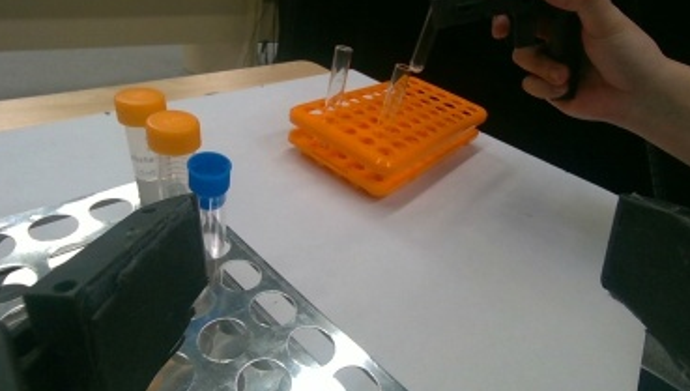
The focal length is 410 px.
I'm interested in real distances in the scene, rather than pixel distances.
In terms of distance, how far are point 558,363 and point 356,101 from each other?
1.037 ft

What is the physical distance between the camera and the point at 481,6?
1.066 feet

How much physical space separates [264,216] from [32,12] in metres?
1.425

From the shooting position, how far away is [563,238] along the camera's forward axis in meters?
0.394

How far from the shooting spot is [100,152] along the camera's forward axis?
14.03 inches

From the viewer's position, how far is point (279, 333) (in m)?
0.161

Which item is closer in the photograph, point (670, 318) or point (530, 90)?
point (670, 318)

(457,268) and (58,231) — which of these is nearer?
(58,231)

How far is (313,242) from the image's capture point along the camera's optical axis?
0.318m

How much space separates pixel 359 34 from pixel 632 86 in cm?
120.3

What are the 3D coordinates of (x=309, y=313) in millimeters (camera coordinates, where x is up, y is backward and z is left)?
(-50, -173, 15)

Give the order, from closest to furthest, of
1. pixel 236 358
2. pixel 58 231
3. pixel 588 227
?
pixel 236 358 < pixel 58 231 < pixel 588 227

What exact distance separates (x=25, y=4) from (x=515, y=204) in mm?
1532

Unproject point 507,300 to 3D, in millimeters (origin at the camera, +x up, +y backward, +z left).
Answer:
(-81, -308, -126)

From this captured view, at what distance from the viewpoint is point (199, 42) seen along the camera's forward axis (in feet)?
5.578

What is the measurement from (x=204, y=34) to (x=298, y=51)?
467mm

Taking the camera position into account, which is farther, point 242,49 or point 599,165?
point 242,49

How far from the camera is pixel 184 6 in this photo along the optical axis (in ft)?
5.187

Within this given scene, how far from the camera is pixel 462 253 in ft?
1.128

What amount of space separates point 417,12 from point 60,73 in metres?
1.239

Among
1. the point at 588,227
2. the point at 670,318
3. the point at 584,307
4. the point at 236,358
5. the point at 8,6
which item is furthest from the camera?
the point at 8,6

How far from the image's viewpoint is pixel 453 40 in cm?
117.5

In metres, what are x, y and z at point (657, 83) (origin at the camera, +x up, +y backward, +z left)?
(0.090, -0.315, -0.251)
